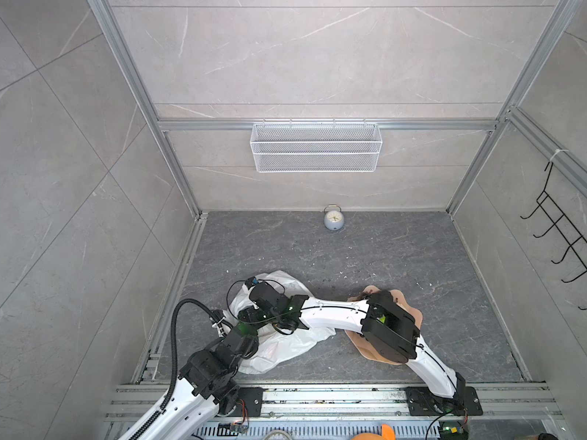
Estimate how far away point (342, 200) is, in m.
1.226
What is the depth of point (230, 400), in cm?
65.1
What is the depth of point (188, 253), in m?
1.113
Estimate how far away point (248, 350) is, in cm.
62.9
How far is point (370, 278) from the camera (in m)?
1.010
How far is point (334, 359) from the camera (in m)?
0.827
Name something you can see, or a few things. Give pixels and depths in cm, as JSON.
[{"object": "aluminium base rail", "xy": [266, 412], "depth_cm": 74.1}]
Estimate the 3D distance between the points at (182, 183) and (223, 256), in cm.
35.4
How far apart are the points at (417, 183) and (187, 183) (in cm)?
98.6
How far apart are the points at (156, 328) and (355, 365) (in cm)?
69.3
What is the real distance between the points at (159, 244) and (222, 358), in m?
0.585
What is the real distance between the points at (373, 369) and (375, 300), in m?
0.376
